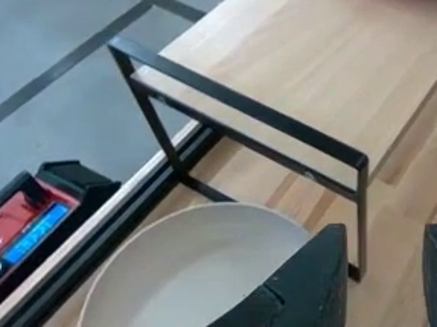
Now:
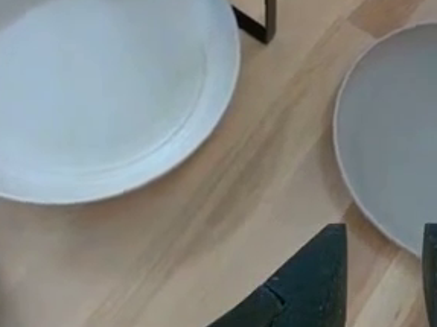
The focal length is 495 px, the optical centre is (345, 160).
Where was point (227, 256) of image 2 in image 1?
out of view
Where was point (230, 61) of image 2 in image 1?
hidden
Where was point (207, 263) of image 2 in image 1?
out of view
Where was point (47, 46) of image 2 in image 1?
[182, 308]
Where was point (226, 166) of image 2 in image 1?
out of view
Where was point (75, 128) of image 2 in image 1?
out of view
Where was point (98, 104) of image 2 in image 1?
out of view
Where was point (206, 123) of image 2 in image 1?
out of view
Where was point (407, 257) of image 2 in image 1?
out of view
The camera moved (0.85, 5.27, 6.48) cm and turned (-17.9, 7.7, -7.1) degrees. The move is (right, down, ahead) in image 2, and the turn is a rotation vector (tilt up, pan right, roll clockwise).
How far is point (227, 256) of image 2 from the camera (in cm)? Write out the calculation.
In image 1: out of view, so can't triangulate
Depth by eye ≈ 31.1 cm
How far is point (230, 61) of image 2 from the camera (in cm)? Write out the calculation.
In image 1: hidden, so can't triangulate
Depth by eye ≈ 32.7 cm
